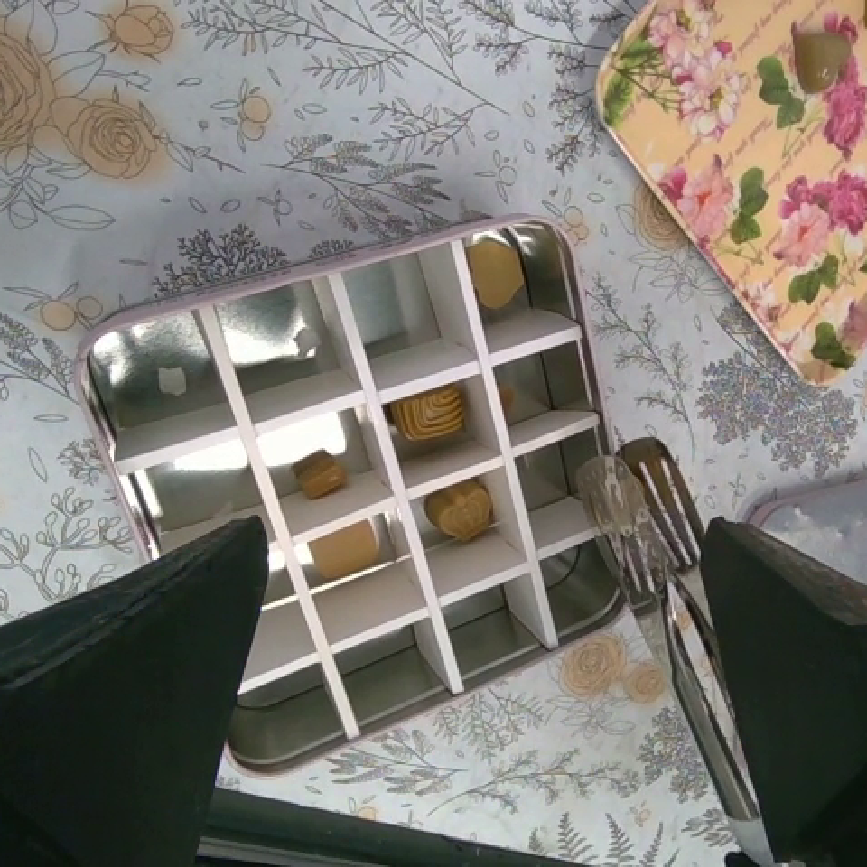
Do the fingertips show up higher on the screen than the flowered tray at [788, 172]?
no
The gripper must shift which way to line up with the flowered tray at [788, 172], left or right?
right
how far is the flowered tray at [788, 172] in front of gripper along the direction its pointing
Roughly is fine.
11 in
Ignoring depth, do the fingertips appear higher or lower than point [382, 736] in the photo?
higher
